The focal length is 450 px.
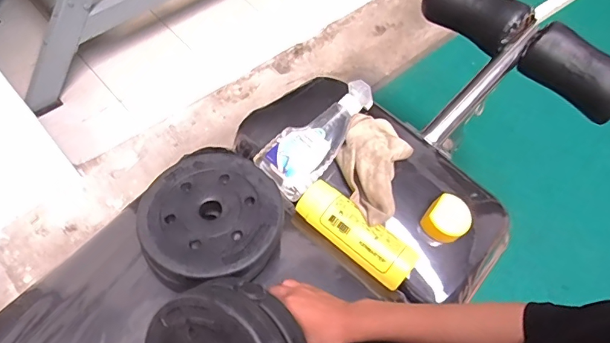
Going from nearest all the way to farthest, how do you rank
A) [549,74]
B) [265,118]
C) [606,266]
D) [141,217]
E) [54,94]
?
[141,217], [265,118], [549,74], [606,266], [54,94]

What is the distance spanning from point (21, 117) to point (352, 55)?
1127 mm

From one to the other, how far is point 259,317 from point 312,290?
109mm

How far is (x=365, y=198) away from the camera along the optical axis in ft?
2.184

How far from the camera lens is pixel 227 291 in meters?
0.460

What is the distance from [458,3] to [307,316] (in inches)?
33.99

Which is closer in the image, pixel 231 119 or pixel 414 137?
pixel 414 137

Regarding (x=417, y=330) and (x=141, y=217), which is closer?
(x=417, y=330)

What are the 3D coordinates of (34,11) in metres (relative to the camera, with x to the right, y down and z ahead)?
(-1.249, -0.740, 2.096)

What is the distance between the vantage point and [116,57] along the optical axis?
2177mm

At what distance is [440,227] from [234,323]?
35.6cm

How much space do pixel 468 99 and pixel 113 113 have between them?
1519 millimetres

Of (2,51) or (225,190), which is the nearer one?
(225,190)

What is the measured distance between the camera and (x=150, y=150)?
144.7cm

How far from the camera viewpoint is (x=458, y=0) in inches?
41.87

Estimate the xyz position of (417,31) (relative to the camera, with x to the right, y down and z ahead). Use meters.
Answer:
(0.442, -0.553, 1.791)

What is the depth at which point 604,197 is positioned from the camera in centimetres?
148.5

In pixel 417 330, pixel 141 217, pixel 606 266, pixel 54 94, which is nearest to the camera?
pixel 417 330

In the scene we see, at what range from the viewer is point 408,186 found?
34.37 inches

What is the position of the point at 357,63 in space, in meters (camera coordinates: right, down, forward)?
(0.197, -0.406, 1.711)

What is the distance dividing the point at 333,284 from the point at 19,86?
7.225ft

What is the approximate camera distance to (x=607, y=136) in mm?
1505

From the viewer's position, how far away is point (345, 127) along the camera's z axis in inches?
29.10
